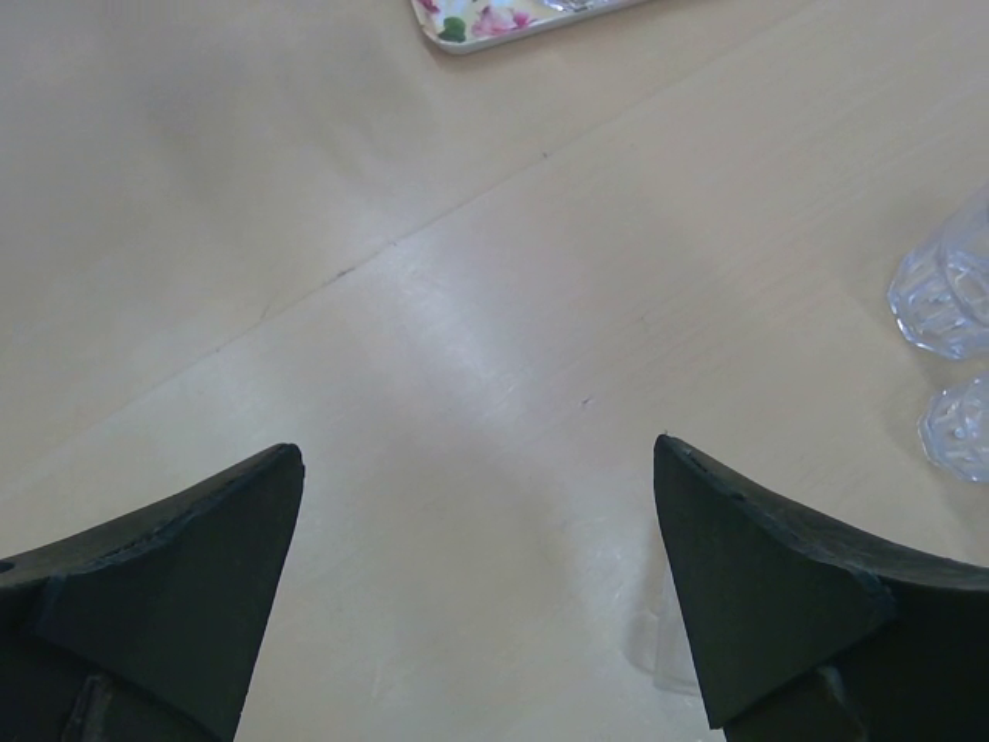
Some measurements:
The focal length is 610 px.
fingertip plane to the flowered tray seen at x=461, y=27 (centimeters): 33.9
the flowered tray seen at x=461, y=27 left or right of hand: left
